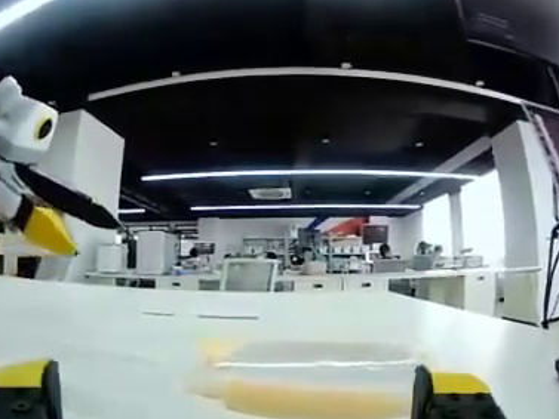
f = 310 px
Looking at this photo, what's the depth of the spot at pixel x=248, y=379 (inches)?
The camera is 9.8 inches from the spot at pixel x=248, y=379.
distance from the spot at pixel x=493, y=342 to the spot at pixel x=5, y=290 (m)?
It's about 1.197 meters.
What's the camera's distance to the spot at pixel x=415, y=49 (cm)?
The spot at pixel x=415, y=49 sits about 246.3 centimeters away.
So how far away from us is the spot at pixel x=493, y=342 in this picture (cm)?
I'd say 30.6 centimeters.
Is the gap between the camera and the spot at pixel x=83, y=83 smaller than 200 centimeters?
Nope
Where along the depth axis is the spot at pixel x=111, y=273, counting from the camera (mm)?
The camera is 2571 millimeters from the spot at pixel x=111, y=273.
